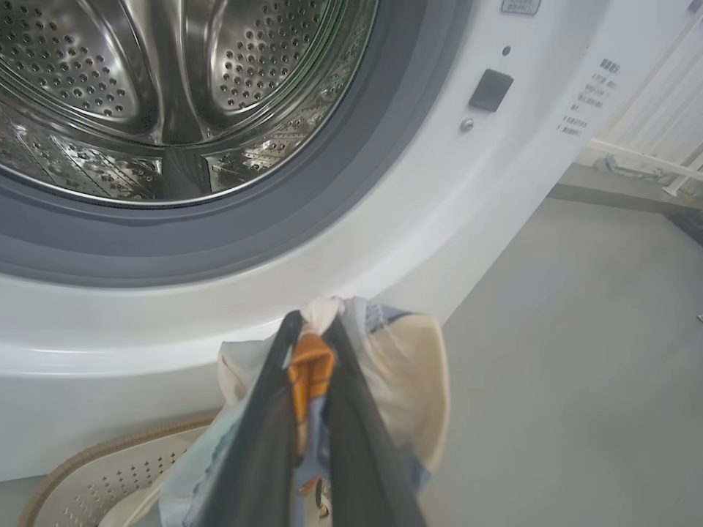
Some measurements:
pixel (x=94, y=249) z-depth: 20 centimetres
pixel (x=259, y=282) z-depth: 25 centimetres
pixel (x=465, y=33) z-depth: 18 centimetres
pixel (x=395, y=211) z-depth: 25 centimetres
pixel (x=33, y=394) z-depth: 23 centimetres
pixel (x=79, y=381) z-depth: 24 centimetres
